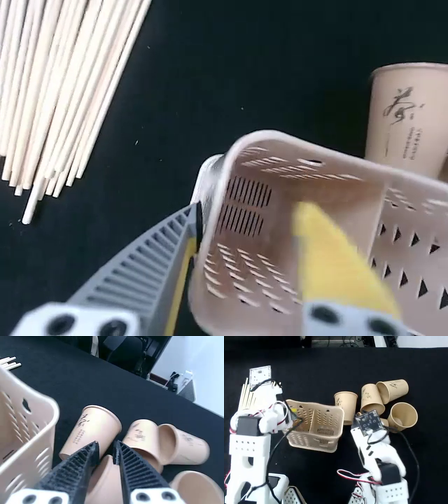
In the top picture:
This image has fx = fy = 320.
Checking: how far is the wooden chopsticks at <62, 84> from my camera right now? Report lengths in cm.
27.6 centimeters.
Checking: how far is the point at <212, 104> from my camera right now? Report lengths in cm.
29.3 centimeters.
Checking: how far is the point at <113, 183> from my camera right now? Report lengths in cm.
28.0 centimeters.
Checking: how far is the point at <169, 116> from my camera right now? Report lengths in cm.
28.8 centimeters.
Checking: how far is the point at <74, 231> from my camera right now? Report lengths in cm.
27.3 centimeters.
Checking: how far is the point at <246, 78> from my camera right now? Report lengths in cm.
29.8 centimeters.
